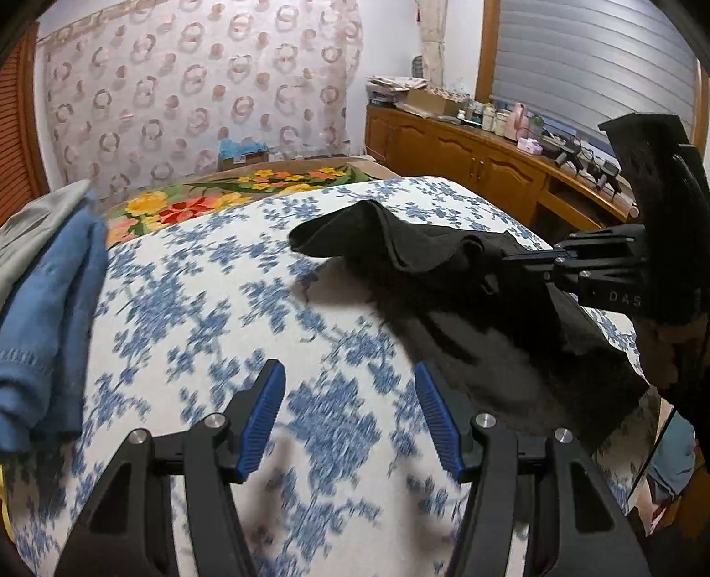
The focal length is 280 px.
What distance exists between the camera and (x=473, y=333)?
190 mm

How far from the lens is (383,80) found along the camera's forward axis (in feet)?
5.249

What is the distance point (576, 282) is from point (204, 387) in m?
0.228

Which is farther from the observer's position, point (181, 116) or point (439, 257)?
point (181, 116)

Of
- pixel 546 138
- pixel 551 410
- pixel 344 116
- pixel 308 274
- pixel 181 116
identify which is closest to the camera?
pixel 551 410

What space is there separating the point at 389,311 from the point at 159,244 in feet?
0.854

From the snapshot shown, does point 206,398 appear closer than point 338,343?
Yes

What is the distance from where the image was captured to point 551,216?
43.81 inches

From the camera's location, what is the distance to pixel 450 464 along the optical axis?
6.5 cm

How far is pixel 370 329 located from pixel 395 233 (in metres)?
0.069

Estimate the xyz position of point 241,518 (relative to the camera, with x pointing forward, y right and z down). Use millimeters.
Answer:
(97, -57, 116)

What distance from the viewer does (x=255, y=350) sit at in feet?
0.579

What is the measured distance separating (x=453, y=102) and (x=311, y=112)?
97.2 centimetres

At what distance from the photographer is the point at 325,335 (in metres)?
0.191

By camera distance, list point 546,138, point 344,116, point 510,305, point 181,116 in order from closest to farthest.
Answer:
1. point 510,305
2. point 546,138
3. point 181,116
4. point 344,116

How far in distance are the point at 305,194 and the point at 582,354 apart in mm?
359

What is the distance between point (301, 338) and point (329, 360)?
2.6 cm

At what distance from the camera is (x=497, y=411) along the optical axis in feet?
0.487

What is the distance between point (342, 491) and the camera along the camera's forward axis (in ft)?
0.382

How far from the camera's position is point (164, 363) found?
158 mm

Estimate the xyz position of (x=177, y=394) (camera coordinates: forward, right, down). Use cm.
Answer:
(14.4, -11.4, 6.7)

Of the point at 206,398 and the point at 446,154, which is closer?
the point at 206,398

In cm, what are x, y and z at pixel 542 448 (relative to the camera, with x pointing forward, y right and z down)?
(6.1, 5.8, 4.8)
